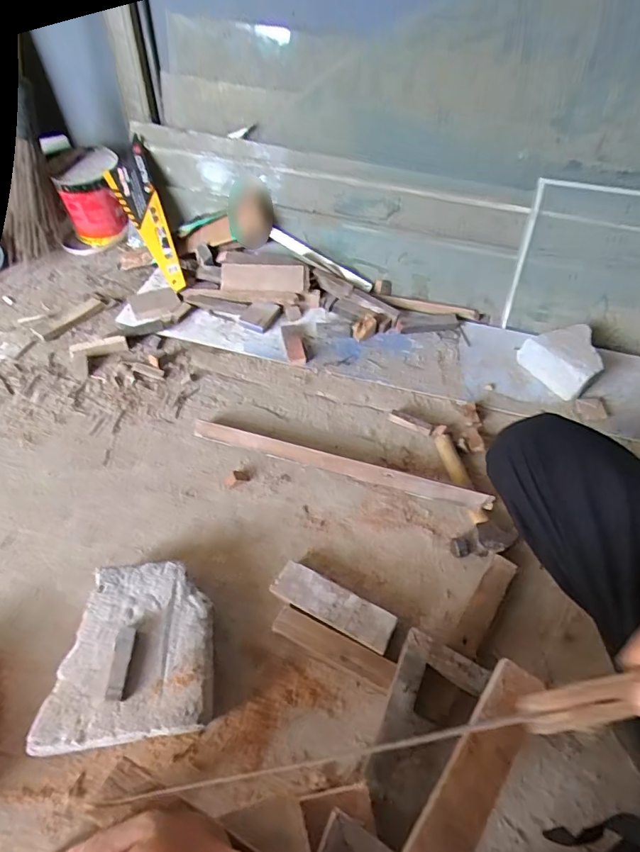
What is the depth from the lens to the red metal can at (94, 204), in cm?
111.1
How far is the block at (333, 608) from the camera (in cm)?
68.0
